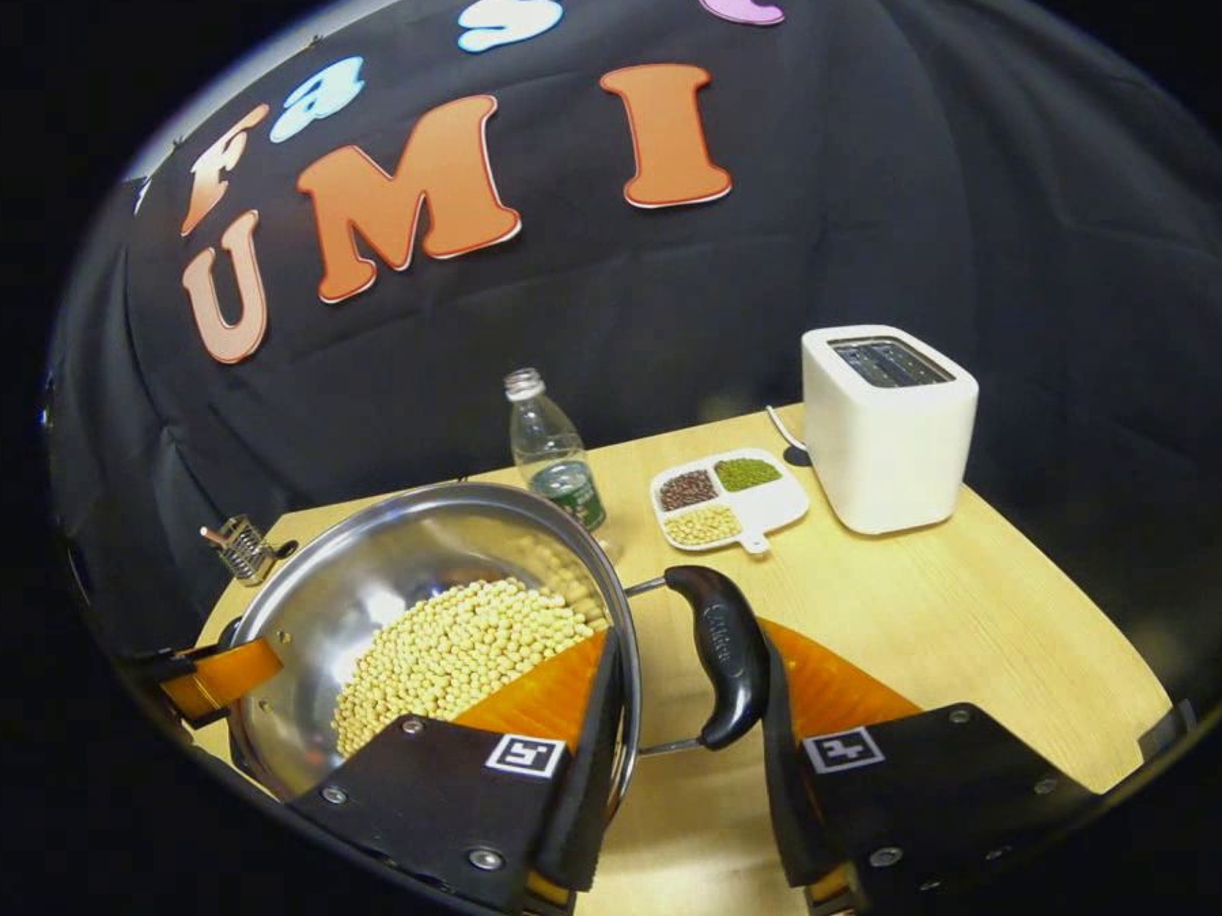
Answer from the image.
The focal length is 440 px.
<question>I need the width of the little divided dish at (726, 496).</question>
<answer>Close to 16 centimeters.</answer>
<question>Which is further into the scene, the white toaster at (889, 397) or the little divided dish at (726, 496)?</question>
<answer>The little divided dish is the farther one.</answer>
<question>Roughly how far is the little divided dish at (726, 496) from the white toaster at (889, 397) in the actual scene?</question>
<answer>22 centimeters or so.</answer>
